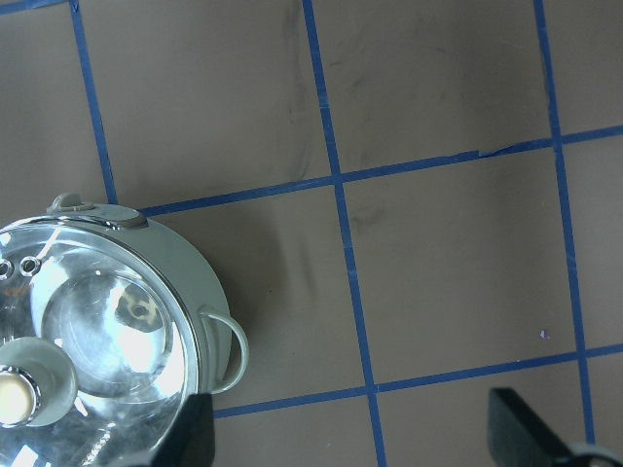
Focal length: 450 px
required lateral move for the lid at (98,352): Left.
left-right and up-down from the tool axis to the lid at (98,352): Left: 0.21 meters, down: 0.07 meters.
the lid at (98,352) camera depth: 0.41 meters.
